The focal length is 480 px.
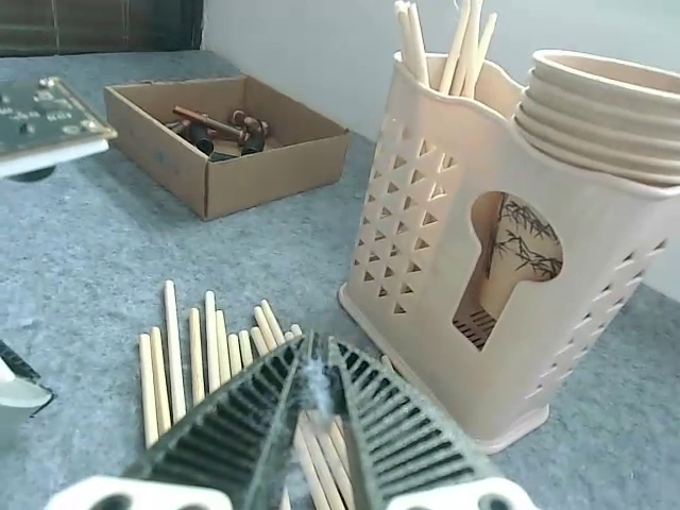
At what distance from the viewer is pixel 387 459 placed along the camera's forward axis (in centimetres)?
8.5

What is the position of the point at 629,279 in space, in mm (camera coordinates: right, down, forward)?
(117, 10, 204)

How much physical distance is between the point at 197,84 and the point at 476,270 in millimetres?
365

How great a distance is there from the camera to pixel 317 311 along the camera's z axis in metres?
0.309

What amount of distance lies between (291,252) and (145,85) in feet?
0.716

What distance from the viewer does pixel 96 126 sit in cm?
13.2

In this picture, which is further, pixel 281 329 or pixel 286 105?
pixel 286 105

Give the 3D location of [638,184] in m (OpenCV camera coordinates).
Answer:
(0.094, -0.023, 0.158)

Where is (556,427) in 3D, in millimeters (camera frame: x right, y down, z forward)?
(116, 98, 274)

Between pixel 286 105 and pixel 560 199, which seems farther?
pixel 286 105

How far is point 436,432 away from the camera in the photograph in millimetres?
90

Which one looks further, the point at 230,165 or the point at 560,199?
the point at 230,165

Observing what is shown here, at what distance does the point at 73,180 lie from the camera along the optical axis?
37.3 centimetres

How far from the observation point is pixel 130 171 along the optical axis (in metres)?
0.399

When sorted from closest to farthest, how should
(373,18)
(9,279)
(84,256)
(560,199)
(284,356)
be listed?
(284,356) < (560,199) < (9,279) < (84,256) < (373,18)

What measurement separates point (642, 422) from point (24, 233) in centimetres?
40.6

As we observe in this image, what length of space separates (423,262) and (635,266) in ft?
0.310

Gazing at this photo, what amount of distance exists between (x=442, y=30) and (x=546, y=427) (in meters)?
0.382

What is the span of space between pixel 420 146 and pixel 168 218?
0.213 m

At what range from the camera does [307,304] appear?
313mm

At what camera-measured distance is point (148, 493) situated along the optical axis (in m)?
0.070

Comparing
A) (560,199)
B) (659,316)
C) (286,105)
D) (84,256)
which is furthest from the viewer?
(286,105)

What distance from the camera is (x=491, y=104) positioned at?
275mm
